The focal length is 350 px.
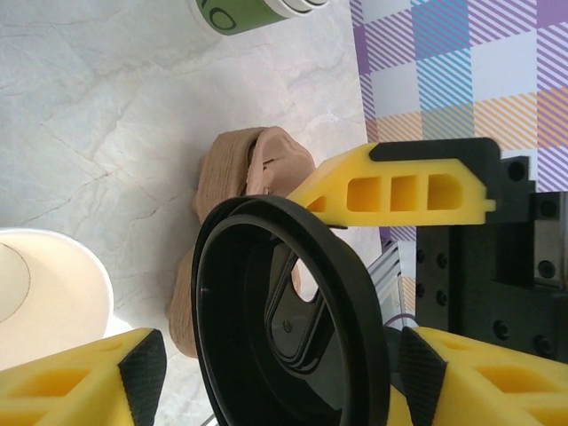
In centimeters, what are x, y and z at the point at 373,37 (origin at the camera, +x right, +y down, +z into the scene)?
(17.8, -33.3, 65.4)

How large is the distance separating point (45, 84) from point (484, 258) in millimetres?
304

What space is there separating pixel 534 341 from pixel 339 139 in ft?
1.60

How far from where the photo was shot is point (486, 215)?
0.10 meters

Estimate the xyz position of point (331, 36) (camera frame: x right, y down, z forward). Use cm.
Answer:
(8.3, -27.9, 54.6)

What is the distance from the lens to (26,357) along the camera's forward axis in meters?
0.25

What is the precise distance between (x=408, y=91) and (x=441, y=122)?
0.08m

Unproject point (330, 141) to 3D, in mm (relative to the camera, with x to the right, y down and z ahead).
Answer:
(81, -115, 551)

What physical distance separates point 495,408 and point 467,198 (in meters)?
0.06

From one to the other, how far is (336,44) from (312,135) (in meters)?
0.17

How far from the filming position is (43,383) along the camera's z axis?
6.8cm

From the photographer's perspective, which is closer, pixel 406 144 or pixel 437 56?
pixel 406 144

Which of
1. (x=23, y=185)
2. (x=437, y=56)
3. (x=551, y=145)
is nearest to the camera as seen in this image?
(x=23, y=185)

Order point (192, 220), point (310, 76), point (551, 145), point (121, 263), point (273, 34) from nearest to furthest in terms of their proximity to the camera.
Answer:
point (121, 263) → point (192, 220) → point (273, 34) → point (310, 76) → point (551, 145)

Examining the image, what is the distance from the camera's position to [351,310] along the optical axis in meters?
0.07

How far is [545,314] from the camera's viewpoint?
0.343 ft

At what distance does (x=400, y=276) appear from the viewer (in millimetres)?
775

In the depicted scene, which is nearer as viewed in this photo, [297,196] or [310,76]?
[297,196]

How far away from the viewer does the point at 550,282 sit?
11.2cm

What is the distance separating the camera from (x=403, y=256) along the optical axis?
76.1 cm

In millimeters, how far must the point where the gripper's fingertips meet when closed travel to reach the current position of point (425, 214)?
56

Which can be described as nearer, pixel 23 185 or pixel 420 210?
pixel 420 210

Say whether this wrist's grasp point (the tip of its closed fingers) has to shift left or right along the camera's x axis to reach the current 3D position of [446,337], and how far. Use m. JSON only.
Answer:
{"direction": "right", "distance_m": 0.039}

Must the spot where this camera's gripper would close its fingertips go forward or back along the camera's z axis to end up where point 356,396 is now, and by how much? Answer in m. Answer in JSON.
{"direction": "back", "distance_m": 0.018}

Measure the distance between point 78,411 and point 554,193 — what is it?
13.9 centimetres

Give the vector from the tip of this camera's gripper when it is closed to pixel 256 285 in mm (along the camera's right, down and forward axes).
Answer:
(-10, -4, 58)

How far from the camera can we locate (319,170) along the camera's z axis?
0.391 ft
